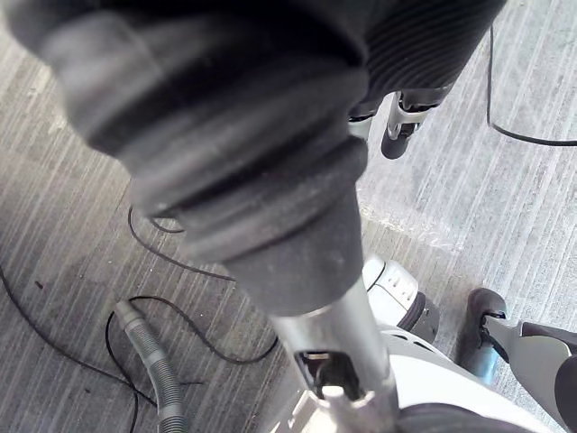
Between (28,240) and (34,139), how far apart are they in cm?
24.0

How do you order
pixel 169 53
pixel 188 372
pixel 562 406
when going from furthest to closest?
pixel 188 372, pixel 562 406, pixel 169 53

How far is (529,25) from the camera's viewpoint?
574 mm

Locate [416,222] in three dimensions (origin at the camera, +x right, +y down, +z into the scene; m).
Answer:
(0.270, -0.010, 0.545)

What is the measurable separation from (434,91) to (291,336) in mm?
107

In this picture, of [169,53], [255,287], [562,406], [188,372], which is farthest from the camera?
[188,372]

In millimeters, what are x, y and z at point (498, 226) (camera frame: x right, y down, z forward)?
(428, -1, 537)

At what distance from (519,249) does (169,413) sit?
0.708 meters

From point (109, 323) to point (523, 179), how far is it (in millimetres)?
890

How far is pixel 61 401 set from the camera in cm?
54.5

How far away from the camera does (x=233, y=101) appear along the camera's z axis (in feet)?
0.148

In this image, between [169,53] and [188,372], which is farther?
[188,372]

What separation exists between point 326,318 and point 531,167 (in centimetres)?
70.0

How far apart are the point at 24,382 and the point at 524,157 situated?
3.706 feet

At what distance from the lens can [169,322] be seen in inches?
21.63

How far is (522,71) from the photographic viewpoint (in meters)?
0.565

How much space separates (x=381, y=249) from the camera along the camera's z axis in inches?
21.41

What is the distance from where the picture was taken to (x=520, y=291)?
52.7cm

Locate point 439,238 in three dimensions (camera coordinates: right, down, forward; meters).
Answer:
(0.313, 0.022, 0.540)

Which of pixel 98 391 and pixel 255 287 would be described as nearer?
pixel 255 287

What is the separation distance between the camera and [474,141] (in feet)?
1.814

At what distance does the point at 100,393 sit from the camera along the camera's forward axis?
54.2 centimetres
